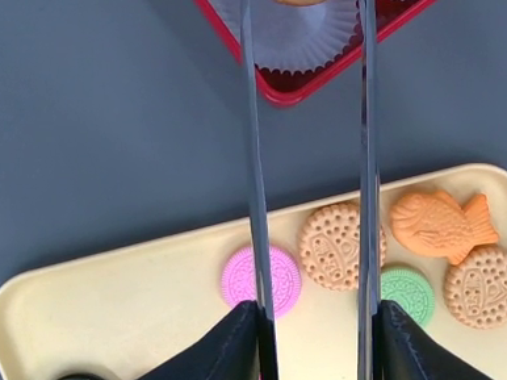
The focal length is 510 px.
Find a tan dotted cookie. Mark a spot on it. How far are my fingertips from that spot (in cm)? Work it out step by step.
Where the fingertips would meet: at (318, 314), depth ~ 14.9 cm
Tan dotted cookie: at (330, 233), depth ~ 28.0 cm
Ahead = object depth - fingertip depth = 28.0 - 14.9 = 13.1 cm
Right of the fingertips ~ 0.7 cm
Down from the fingertips ~ -2.7 cm
Distance = sqrt(ahead**2 + right**2 + down**2) = sqrt(13.1**2 + 0.7**2 + (-2.7)**2) = 13.4 cm
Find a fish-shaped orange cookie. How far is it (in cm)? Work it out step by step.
Location: (430, 221)
Opposite edges: (392, 228), (493, 228)
Apparent size = 493 - 392 = 101 px
Actual size ~ 5.8 cm
Depth = focal length * actual size / apparent size = 510 * 5.8 / 101 = 29.3 cm
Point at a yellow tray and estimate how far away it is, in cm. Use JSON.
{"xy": [112, 313], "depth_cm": 29.3}
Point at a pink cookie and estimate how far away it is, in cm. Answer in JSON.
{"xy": [239, 270], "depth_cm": 28.8}
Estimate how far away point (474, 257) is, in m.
0.287
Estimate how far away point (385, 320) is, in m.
0.129
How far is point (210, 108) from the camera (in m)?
0.272
